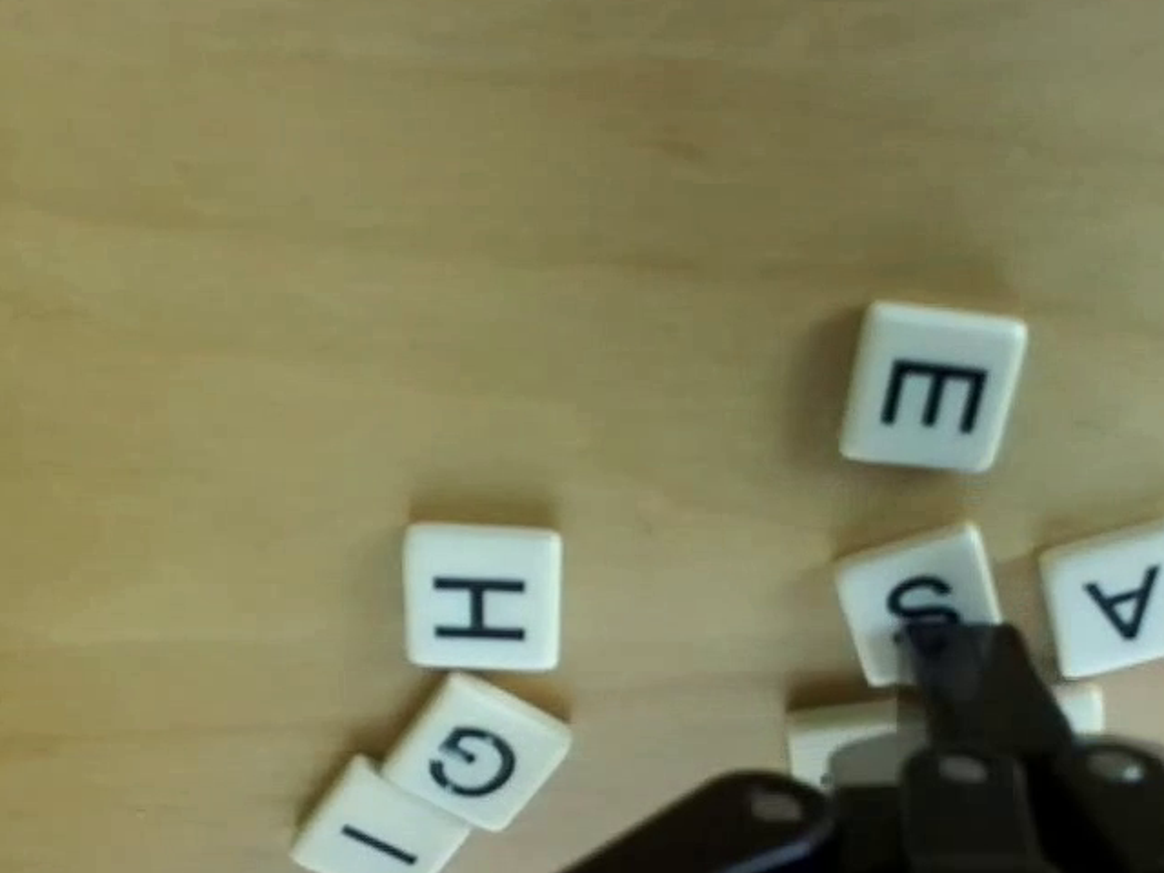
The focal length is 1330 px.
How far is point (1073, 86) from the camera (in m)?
0.142
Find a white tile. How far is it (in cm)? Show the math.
Position in the image: (935, 370)
Edge pixels: (851, 377), (1011, 400)
Size in the image = √((1011 − 851)² + (400 − 377)²) = 162 px
Physical size ≈ 1.9 cm
Distance from the camera = focal length × physical size / size in the image = 1330 × 1.9 / 162 = 15.6 cm
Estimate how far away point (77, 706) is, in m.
0.172
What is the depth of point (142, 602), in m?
0.165
